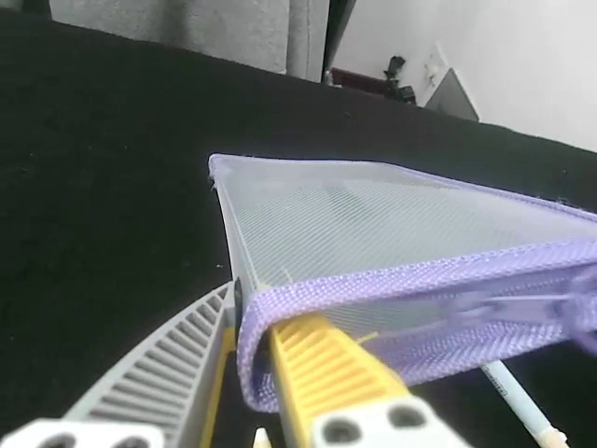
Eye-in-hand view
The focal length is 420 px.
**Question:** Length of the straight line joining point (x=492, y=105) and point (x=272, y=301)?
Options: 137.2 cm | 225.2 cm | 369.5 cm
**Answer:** 137.2 cm

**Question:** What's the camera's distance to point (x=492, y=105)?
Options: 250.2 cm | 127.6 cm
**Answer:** 127.6 cm

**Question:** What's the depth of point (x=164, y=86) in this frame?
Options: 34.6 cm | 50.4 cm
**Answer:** 34.6 cm

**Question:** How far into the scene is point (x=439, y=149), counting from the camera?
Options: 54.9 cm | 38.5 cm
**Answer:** 38.5 cm

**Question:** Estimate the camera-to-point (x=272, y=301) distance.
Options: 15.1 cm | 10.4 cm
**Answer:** 10.4 cm

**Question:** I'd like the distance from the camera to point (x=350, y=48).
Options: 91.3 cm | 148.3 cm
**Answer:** 148.3 cm

